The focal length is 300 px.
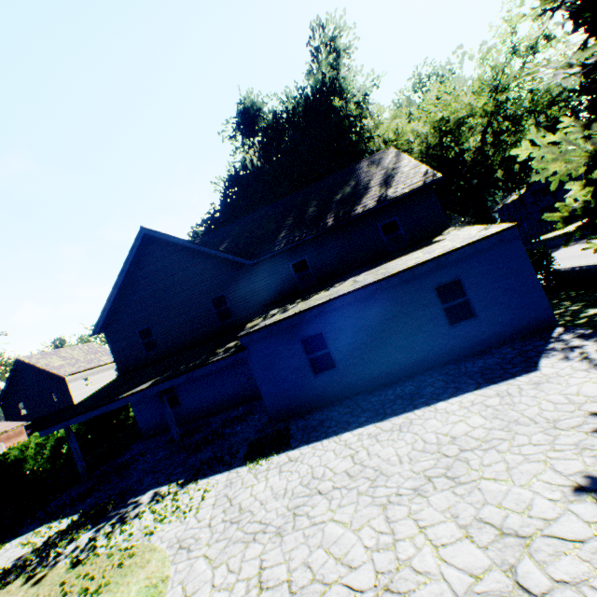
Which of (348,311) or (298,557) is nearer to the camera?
(298,557)

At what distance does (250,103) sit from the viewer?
29.1m

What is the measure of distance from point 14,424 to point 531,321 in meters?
42.7

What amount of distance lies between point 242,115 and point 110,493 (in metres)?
31.8

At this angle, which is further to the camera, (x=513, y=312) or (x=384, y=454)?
(x=513, y=312)

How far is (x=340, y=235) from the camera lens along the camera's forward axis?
15602 millimetres

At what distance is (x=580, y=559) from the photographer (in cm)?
307

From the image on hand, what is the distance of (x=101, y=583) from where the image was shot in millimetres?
5695

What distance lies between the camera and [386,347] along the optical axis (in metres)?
10.5

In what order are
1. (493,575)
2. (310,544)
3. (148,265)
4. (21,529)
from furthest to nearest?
(148,265), (21,529), (310,544), (493,575)

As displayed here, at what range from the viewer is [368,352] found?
10.6 meters

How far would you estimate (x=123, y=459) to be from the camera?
14.6 meters

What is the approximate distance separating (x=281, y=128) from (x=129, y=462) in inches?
1116

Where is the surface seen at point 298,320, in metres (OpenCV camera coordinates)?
(-0.02, 0.80, 10.93)

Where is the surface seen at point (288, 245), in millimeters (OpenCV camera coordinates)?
(-512, -2757, 15617)

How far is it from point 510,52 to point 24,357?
55550 millimetres

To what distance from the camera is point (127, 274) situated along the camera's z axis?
699 inches

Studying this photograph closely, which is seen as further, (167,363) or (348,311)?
(167,363)

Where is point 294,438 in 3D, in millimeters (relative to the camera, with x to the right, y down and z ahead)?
(-125, 4178, 8883)

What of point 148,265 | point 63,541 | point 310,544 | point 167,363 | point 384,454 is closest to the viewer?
point 310,544

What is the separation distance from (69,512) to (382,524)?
11600mm

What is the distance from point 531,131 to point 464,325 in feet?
18.6

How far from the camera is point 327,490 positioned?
5848 mm
